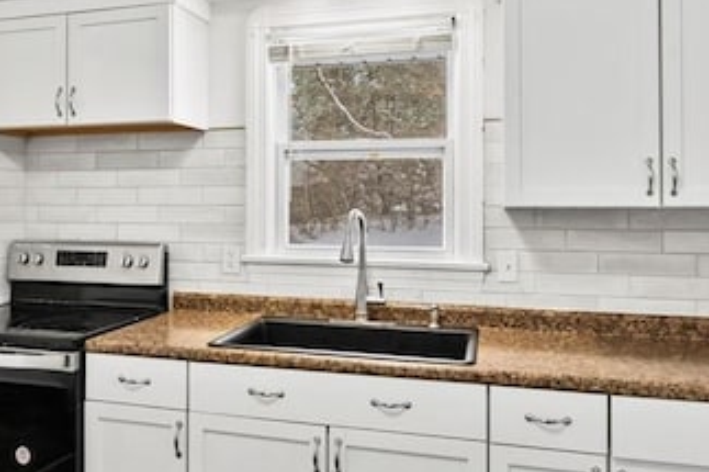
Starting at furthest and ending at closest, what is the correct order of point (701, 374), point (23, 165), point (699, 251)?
point (23, 165), point (699, 251), point (701, 374)

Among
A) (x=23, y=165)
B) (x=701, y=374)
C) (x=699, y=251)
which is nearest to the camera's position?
(x=701, y=374)

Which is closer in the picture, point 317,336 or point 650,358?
point 650,358

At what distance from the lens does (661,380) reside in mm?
1931

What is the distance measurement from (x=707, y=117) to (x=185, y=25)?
1803 mm

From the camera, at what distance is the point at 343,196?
2.87 meters

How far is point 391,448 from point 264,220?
113 cm

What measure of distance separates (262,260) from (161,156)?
63cm

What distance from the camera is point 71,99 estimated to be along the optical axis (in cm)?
268

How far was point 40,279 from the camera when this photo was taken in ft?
9.70

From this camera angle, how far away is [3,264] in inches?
117

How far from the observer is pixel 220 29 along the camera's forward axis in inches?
113

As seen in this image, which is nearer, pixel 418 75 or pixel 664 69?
pixel 664 69

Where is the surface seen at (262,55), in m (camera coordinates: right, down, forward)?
(-0.38, -0.72, 2.82)

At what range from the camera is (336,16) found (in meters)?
2.76

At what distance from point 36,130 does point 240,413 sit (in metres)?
1.53

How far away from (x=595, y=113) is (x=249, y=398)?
1.37 metres

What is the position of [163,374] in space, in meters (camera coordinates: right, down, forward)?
(-0.61, 0.44, 2.24)

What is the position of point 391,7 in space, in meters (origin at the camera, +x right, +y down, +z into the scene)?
(0.14, -0.87, 2.71)

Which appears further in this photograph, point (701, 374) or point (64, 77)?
point (64, 77)

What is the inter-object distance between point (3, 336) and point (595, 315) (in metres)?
2.02

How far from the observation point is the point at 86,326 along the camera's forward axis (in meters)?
2.52

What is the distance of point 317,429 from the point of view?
2.12 m
